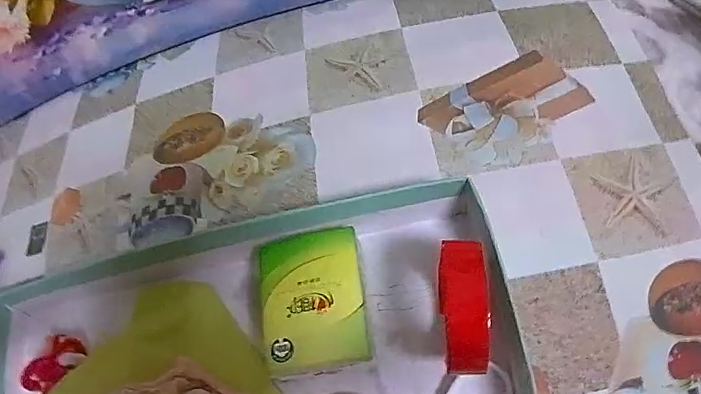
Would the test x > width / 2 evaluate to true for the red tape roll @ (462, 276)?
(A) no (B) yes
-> B
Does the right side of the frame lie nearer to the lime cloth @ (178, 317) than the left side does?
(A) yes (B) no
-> B
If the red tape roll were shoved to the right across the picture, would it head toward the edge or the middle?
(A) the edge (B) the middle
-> A
